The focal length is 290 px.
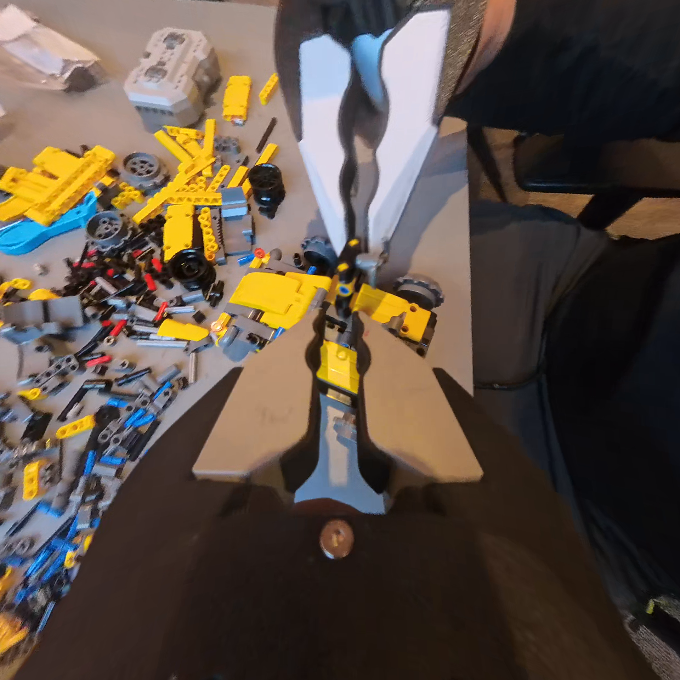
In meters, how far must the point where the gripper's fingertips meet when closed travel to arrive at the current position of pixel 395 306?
0.034

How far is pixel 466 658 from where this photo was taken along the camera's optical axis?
0.038 m

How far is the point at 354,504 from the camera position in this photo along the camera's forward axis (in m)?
0.196

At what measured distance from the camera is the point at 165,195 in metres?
0.262

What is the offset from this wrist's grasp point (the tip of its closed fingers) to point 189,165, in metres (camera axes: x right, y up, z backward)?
(-0.139, 0.147, -0.111)

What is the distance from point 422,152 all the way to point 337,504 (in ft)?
0.689

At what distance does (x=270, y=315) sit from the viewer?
18.8 cm

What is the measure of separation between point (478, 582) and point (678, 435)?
256 mm

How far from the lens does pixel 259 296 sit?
190mm

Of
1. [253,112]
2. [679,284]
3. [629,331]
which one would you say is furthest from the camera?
[253,112]

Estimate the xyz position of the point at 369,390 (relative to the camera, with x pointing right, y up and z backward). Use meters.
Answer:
(0.009, -0.015, -0.087)

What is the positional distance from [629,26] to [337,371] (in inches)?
12.07

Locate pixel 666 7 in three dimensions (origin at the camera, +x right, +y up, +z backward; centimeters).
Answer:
(21.7, 22.1, -19.0)

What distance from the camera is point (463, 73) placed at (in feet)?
0.387

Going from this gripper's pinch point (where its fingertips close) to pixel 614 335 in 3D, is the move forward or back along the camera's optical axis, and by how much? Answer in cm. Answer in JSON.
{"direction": "forward", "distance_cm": 8.7}

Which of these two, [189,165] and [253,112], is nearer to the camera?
[189,165]

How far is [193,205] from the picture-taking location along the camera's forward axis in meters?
0.263

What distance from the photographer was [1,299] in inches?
9.19

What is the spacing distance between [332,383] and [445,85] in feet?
0.483

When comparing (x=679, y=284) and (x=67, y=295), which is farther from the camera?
(x=67, y=295)

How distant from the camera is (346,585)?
0.146ft

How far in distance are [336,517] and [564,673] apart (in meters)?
0.035

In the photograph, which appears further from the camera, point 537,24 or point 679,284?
point 679,284

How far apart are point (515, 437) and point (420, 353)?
0.645 feet

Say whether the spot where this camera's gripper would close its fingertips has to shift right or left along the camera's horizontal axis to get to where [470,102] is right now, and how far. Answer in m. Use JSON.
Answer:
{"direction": "right", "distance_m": 0.105}

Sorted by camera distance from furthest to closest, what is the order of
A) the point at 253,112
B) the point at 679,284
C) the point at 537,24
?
the point at 253,112
the point at 679,284
the point at 537,24

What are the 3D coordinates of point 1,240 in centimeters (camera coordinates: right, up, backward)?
(-29.2, 8.6, -24.7)
